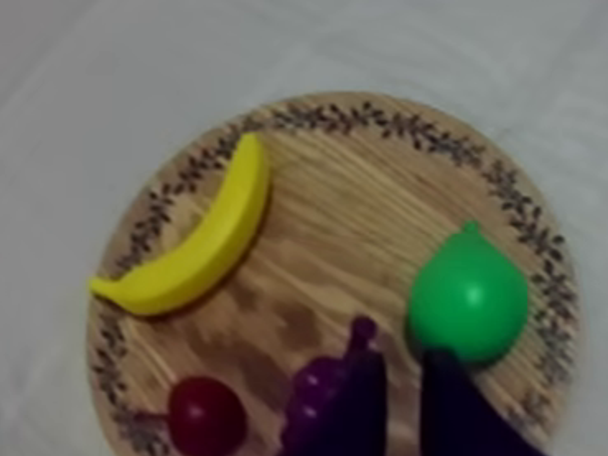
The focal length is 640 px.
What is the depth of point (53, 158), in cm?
48.4
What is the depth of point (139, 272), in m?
0.394
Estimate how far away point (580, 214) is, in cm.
42.4
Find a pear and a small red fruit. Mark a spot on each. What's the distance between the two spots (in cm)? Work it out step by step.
Pear: pixel (468, 297), depth ≈ 34.2 cm
Small red fruit: pixel (205, 415), depth ≈ 34.6 cm
Gap across the image ≈ 16.5 cm
Depth gap = 34.6 - 34.2 = 0.4 cm
Total distance = √(gap across the image² + depth gap²) = √(16.5² + 0.4²) = 16.5 cm
